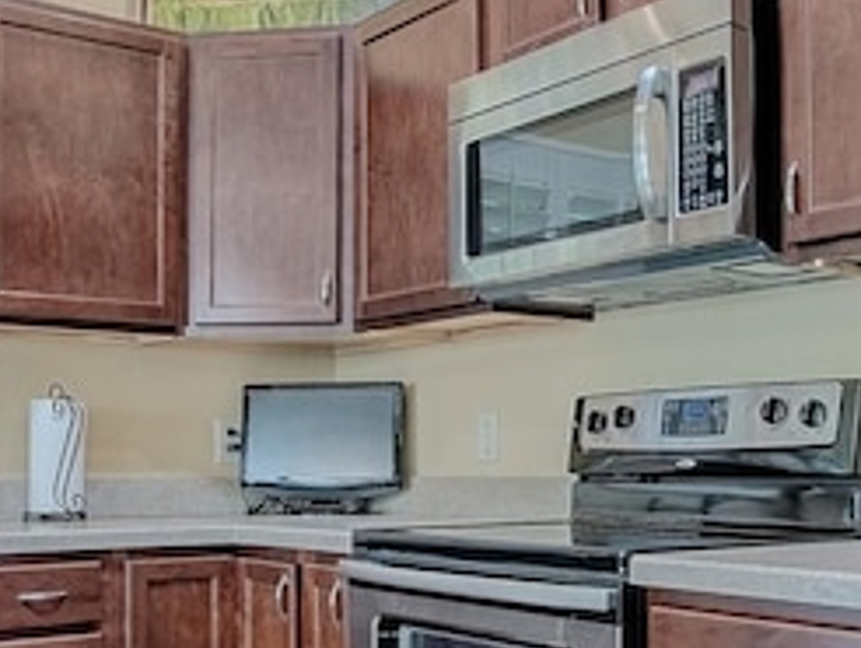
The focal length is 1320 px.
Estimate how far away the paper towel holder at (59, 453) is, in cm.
322.3
